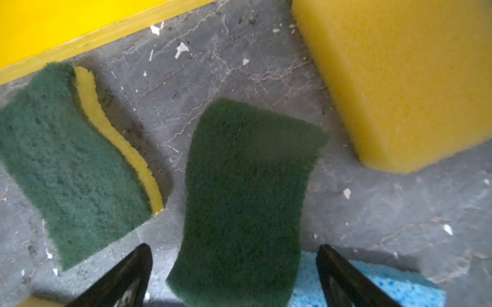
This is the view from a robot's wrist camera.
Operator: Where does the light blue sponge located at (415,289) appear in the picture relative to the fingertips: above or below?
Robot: below
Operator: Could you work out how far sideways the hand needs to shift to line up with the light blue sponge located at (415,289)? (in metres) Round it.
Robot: right 0.10
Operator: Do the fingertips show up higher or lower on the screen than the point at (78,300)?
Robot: higher
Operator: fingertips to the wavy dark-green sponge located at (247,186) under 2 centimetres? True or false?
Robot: false
